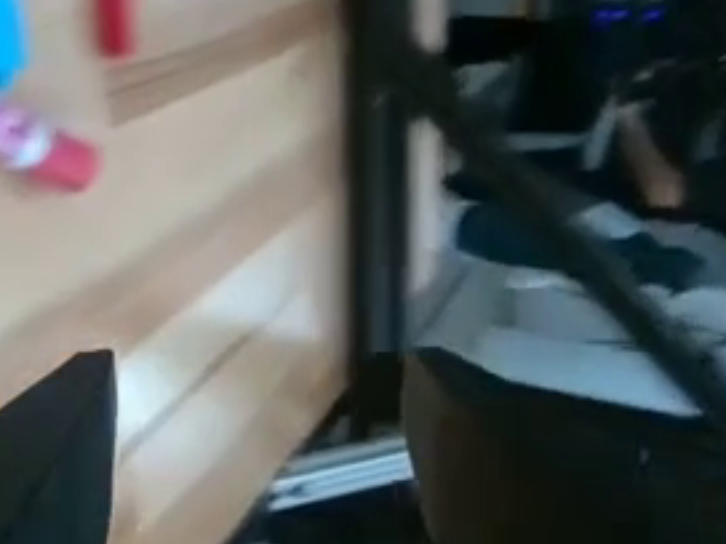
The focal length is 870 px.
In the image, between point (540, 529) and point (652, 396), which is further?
point (652, 396)

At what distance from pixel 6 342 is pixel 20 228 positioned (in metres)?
0.04

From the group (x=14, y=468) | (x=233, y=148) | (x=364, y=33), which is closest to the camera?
(x=14, y=468)

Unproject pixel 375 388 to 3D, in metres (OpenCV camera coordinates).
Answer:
(0.005, 0.074, 0.570)

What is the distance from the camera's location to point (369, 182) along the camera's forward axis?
0.52m

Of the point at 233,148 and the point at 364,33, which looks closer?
the point at 233,148

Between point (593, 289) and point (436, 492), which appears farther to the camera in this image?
point (593, 289)

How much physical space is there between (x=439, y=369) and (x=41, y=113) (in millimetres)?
205

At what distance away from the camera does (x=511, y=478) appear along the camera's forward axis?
0.277 feet

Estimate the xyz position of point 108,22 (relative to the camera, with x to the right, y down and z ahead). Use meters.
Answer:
(-0.086, -0.085, 0.282)

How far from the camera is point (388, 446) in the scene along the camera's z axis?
522 mm

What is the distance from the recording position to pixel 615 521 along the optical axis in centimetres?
7.0

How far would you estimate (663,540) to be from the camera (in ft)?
0.22

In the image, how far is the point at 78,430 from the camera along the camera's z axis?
0.256ft

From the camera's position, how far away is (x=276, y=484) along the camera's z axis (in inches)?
19.36

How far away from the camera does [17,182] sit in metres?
0.26

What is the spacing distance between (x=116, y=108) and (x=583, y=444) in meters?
0.25

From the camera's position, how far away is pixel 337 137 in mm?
498

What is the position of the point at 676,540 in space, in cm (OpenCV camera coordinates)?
(2.2, 1.9, 6.7)

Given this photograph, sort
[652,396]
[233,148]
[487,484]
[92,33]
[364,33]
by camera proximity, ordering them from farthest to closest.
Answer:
[652,396] > [364,33] > [233,148] > [92,33] > [487,484]

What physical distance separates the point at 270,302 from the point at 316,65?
0.417ft

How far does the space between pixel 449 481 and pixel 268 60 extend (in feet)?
1.11
